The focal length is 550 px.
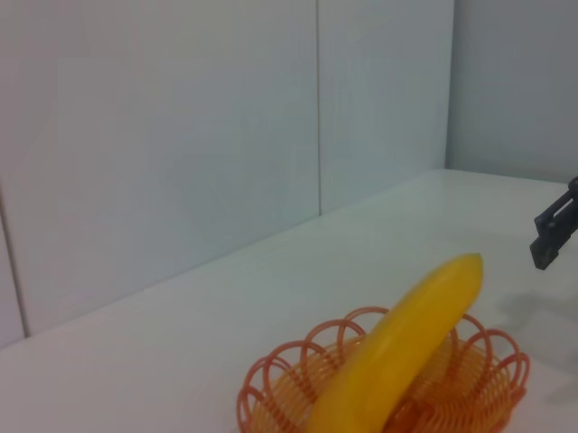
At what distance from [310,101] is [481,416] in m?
0.433

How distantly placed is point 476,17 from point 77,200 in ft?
2.341

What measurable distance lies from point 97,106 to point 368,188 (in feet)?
1.452

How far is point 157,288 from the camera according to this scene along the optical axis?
527mm

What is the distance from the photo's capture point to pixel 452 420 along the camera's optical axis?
315 mm

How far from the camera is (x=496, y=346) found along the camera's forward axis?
1.329ft

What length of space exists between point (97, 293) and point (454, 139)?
68.9 cm

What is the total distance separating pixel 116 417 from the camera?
1.143ft

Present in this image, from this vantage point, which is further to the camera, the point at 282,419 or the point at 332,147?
the point at 332,147

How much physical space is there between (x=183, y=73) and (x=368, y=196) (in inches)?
14.66

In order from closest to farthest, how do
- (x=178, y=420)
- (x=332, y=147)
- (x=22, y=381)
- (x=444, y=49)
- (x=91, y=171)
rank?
(x=178, y=420) < (x=22, y=381) < (x=91, y=171) < (x=332, y=147) < (x=444, y=49)

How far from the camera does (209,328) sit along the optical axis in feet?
1.474

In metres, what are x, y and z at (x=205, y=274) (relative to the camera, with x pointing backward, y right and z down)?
(-0.553, -0.078, 0.056)

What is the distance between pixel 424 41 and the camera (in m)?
0.831

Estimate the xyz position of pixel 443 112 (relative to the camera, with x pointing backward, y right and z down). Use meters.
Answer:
(-0.925, 0.269, -0.179)

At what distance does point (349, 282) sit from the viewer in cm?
52.2

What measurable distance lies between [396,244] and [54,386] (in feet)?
1.229

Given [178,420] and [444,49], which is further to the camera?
[444,49]

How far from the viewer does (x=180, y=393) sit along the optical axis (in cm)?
36.8

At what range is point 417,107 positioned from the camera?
0.854m

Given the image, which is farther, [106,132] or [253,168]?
[253,168]

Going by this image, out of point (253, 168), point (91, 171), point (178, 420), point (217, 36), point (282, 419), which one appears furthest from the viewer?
point (253, 168)

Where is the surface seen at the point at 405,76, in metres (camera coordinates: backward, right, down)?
(-0.810, 0.180, -0.210)
